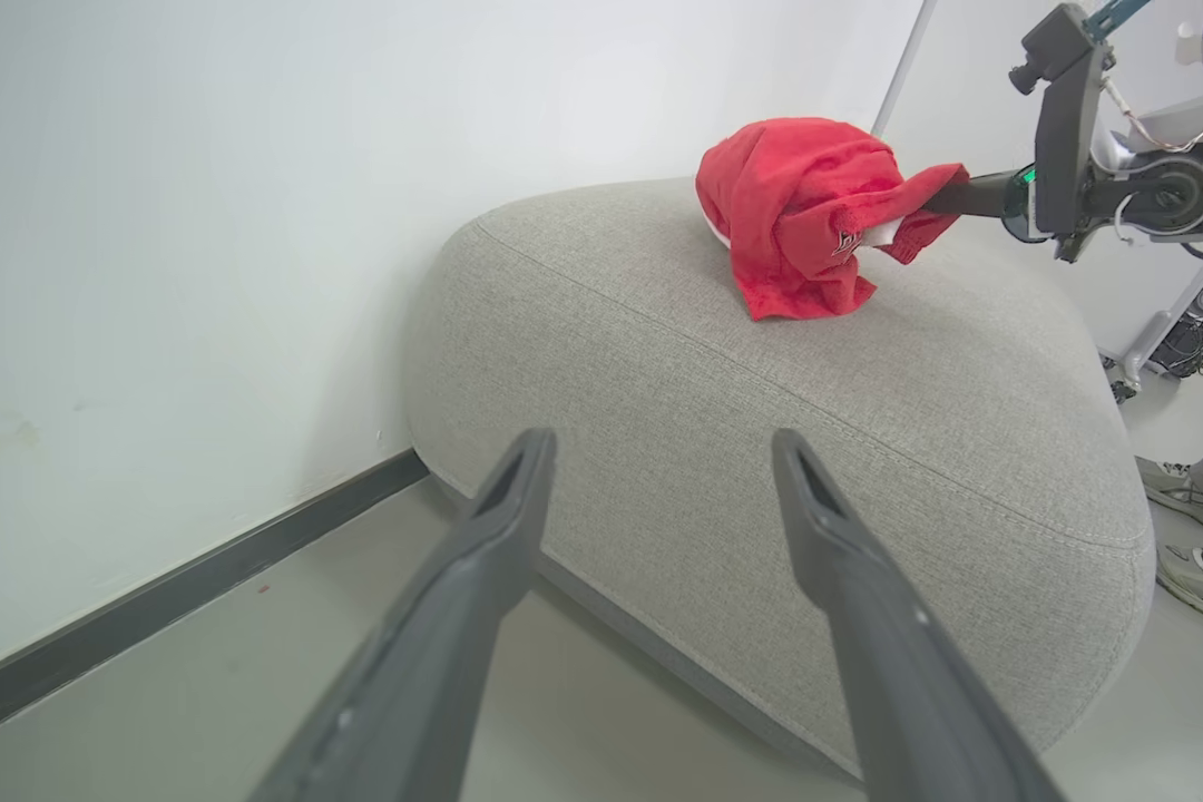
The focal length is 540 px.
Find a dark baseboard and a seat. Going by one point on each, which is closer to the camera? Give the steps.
Dark baseboard: at (166, 603), depth: about 40.1 cm
Seat: at (946, 390), depth: about 32.9 cm
Compare the depths: 32.9 < 40.1
Closer to the camera: seat
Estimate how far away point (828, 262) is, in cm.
31.0
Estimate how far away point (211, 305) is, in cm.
33.1
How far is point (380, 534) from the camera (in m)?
0.530
